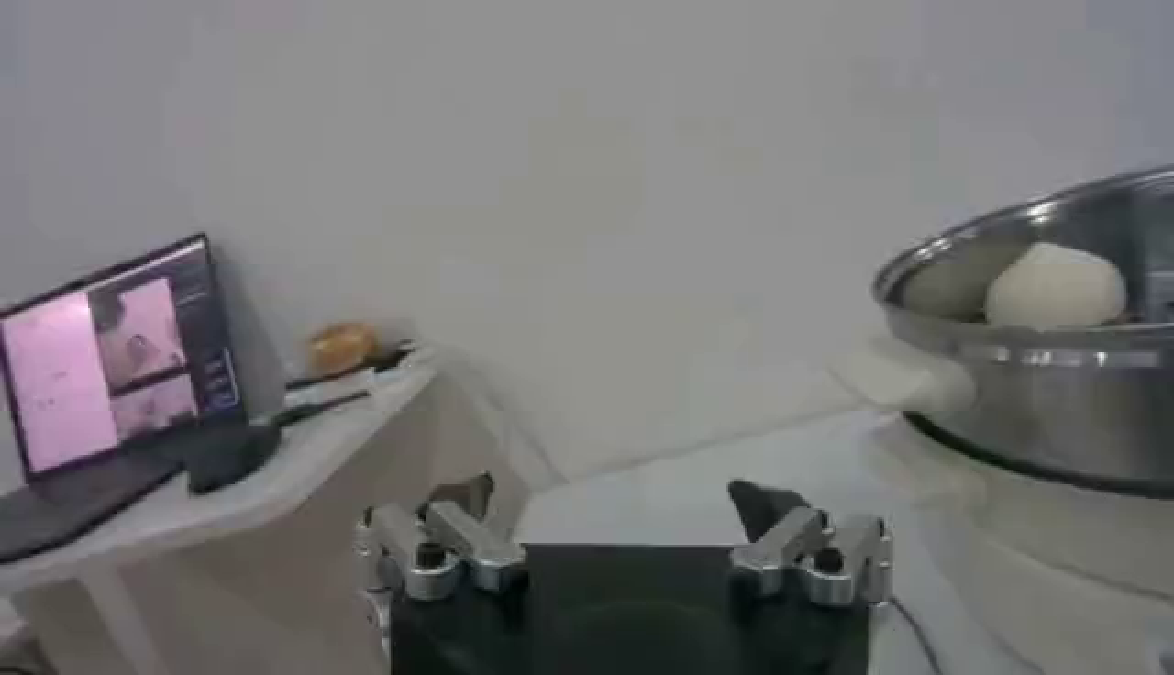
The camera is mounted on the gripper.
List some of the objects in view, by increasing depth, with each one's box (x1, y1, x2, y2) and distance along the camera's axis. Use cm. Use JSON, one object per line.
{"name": "metal steamer pot", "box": [835, 167, 1174, 499], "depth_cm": 24.5}
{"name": "white steamed bun", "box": [985, 244, 1126, 330], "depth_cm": 39.5}
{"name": "laptop", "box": [0, 235, 248, 563], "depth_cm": 77.9}

